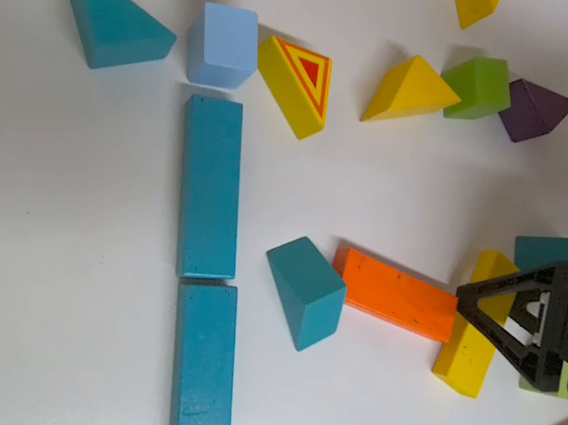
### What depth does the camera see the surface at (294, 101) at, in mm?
approximately 293 mm

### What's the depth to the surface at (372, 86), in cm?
approximately 33.9 cm

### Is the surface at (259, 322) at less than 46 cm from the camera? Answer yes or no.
yes

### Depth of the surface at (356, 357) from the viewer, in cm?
approximately 31.7 cm

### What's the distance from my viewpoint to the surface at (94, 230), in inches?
approximately 9.9 in

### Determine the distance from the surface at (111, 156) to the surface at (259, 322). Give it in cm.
approximately 11.7 cm

